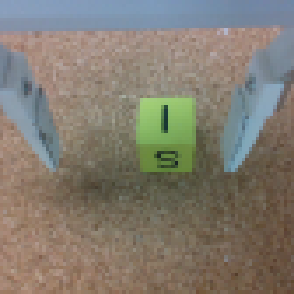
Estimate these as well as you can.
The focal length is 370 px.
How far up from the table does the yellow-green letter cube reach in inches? I'd say 1.4 in.
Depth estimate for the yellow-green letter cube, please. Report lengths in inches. The depth is 8.4 in.
